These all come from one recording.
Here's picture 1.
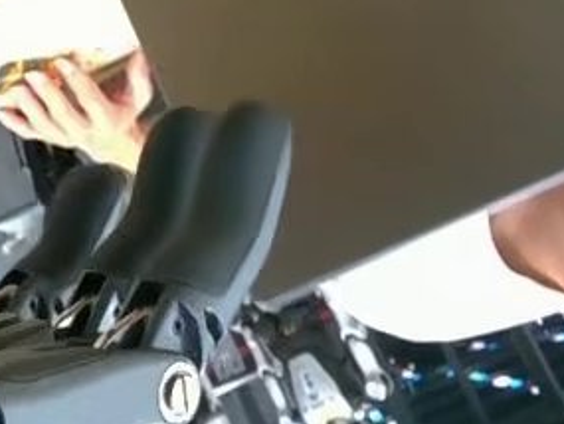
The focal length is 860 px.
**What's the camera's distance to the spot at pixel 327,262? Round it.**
31cm.

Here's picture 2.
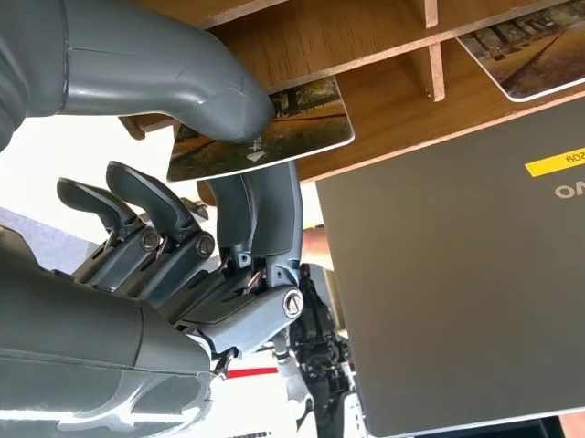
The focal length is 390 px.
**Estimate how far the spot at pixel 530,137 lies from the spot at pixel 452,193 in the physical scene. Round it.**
7cm.

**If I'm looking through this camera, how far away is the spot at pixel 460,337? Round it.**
22cm.

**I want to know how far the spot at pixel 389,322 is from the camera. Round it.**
24cm.

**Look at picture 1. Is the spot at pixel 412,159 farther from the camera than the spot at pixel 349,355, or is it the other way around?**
The spot at pixel 349,355.

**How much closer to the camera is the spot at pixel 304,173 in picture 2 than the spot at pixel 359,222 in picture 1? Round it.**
17cm.

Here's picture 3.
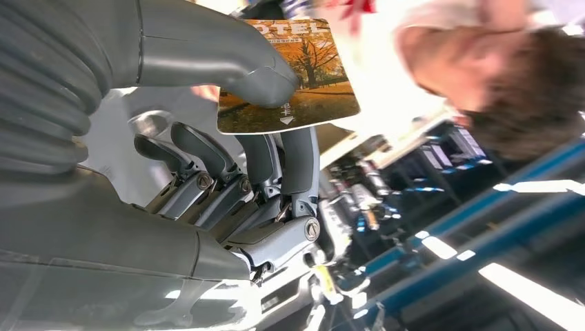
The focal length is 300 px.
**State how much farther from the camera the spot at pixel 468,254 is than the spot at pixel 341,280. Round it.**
120cm.

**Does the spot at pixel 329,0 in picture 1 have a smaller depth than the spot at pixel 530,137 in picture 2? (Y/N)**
N.

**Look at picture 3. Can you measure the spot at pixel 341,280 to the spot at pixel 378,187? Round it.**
194cm.

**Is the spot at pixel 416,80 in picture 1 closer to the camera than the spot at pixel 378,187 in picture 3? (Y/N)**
Y.

